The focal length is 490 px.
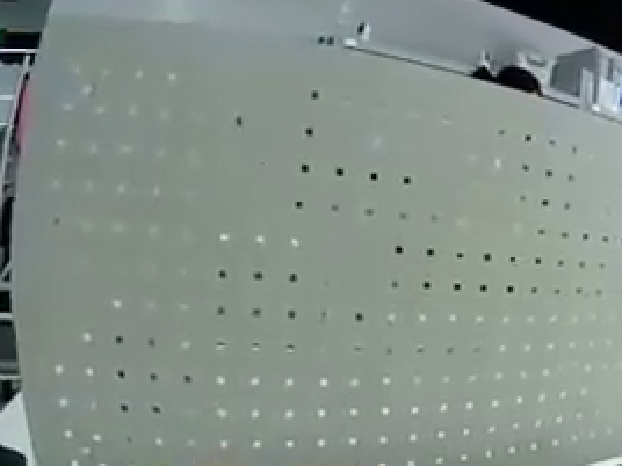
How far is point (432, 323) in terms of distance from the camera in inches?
14.68

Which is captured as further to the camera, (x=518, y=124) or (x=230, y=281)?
(x=518, y=124)

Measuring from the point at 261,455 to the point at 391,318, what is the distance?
0.494ft

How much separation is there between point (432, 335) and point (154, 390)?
0.222 m

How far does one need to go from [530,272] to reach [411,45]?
2.787 m

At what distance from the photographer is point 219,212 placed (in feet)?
1.115

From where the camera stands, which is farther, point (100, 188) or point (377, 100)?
point (377, 100)

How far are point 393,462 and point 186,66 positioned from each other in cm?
34.4

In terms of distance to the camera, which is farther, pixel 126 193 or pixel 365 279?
pixel 365 279

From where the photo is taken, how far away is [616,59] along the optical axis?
2705 millimetres

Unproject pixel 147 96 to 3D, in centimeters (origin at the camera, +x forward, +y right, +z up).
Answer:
(32.5, -12.1, 9.2)

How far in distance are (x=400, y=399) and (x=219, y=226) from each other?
0.193 metres

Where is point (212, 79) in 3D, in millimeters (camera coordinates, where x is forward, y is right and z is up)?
(332, -75, 104)

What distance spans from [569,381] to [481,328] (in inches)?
4.76

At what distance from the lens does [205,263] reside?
341 mm

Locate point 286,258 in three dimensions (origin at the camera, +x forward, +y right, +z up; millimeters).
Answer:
(350, -18, -18)

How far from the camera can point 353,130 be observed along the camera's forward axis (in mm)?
351

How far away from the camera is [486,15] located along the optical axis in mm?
2933

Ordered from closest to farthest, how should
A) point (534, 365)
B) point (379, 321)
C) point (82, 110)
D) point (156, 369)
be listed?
point (82, 110) < point (156, 369) < point (379, 321) < point (534, 365)

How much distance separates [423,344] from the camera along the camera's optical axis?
14.66 inches

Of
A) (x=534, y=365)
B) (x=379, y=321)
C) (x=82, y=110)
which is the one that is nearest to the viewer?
(x=82, y=110)

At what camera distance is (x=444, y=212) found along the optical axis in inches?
14.44

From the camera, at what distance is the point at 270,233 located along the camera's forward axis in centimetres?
34.7
